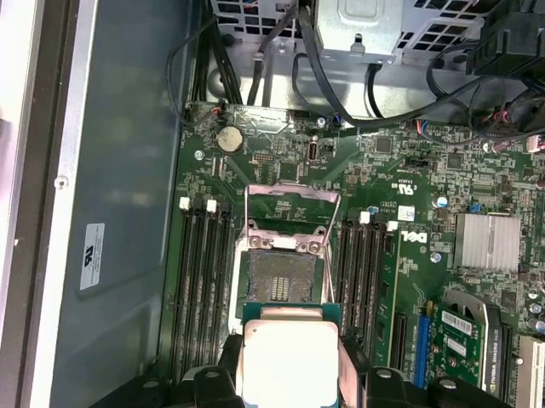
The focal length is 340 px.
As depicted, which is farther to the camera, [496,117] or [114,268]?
[496,117]

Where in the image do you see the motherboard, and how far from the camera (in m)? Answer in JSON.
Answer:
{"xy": [289, 153], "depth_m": 0.271}

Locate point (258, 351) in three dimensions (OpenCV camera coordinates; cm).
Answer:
(-0.6, 6.4, 15.0)

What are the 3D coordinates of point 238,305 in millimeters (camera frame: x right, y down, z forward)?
(-25, 76, 264)

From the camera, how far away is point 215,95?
0.290 metres

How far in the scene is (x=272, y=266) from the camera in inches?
10.40

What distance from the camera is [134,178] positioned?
0.197m

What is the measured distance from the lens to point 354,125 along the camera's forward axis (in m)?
0.257

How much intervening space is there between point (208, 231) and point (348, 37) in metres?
0.166

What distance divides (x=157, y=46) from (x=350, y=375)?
21.1cm

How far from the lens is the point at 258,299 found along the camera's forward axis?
0.866ft

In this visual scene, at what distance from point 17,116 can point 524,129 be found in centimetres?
43.0

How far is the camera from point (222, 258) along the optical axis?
0.871ft

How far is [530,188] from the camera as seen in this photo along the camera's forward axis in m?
0.270

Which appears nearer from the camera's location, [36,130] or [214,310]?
[36,130]

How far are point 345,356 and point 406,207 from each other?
0.167 metres

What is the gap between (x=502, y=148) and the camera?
26.9cm
